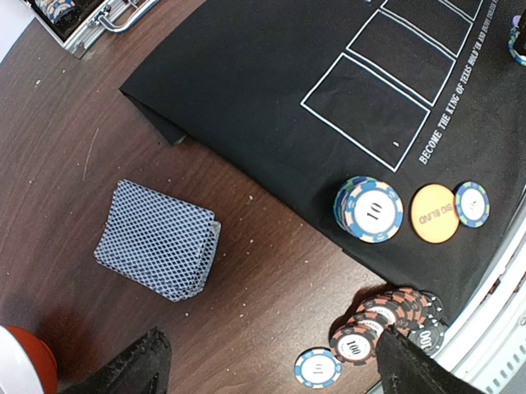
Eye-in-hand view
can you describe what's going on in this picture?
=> it's a poker setup on a dark wooden table, with a black mat printed with white card outlines and text. there are poker chips in a few colours, a round yellow button and a deck of cards lying face down. part of a metal case shows in the top left corner, and there's something red and white at the lower left edge.
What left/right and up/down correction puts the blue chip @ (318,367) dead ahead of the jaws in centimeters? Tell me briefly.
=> 3.8 cm right and 12.2 cm down, then it's aligned.
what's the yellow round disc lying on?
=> the black mat
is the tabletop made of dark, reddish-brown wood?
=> yes, it looks like dark reddish-brown wood.
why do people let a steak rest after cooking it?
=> resting helps the meat hold on to its juices when you cut it.
